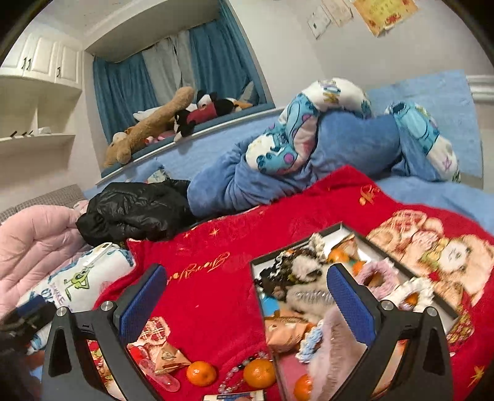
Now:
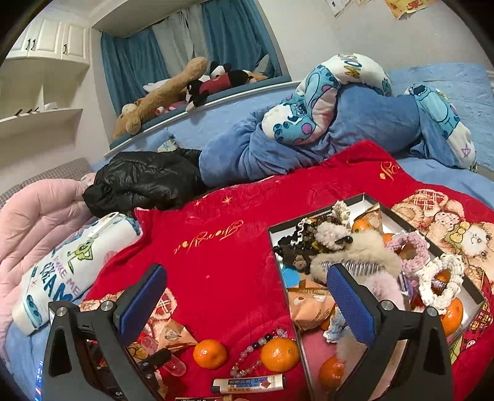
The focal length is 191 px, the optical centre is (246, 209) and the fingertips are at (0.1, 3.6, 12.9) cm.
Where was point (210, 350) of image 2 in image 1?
[202, 370]
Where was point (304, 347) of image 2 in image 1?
[280, 367]
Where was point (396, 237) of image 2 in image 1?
[367, 265]
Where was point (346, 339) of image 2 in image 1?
[317, 359]
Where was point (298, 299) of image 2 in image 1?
[272, 326]
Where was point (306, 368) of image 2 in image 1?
[282, 384]
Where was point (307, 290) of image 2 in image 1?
[281, 318]
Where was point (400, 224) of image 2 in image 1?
[376, 250]
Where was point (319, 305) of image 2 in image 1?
[290, 331]
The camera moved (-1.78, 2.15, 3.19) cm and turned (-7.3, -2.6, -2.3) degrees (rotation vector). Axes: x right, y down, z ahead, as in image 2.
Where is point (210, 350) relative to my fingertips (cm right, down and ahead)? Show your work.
In image 1: (202, 370)
Lens distortion: too large to triangulate
Depth ≈ 16.9 cm
Right of the camera ≈ -4.0 cm
Down from the camera ≈ 15.9 cm
From the fingertips = (right, down, depth) − fingertips = (-4.0, 15.9, 16.9) − (0.1, 3.6, 12.9) = (-4.1, 12.3, 4.0) cm
Would the fingertips close on that exact spot? no
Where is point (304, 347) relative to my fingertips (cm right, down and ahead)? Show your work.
In image 1: (280, 367)
Lens distortion: too large to triangulate
Depth ≈ 15.7 cm
Right of the camera ≈ 6.2 cm
Down from the camera ≈ 14.7 cm
From the fingertips = (right, down, depth) − fingertips = (6.2, 14.7, 15.7) − (0.1, 3.6, 12.9) = (6.1, 11.1, 2.8) cm
Would the fingertips close on that exact spot? no
